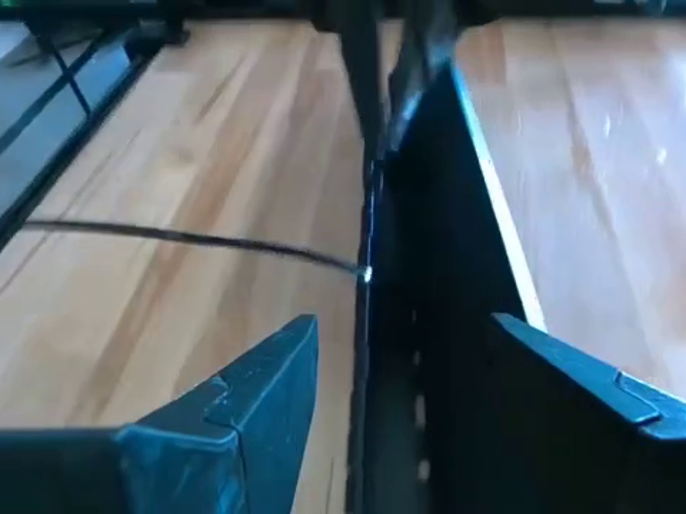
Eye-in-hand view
[request] the point at (642, 34) vs the point at (635, 370), which is further away
Return JSON.
[reply] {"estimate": "point at (642, 34)"}
[request] the point at (113, 370) vs the point at (465, 389), which is further away
Return JSON.
[reply] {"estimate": "point at (113, 370)"}
[request] the point at (219, 172) vs the point at (139, 299), which is further away
Return JSON.
[reply] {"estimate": "point at (219, 172)"}
[request] Could you check if the point at (209, 82) is closer to the camera than 0.6 metres? Return JSON.
[reply] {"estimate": true}
[request] Compute the norm of the vector from the point at (209, 82) to the point at (113, 370). Answer in m. Return JSON.
[reply] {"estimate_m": 0.265}
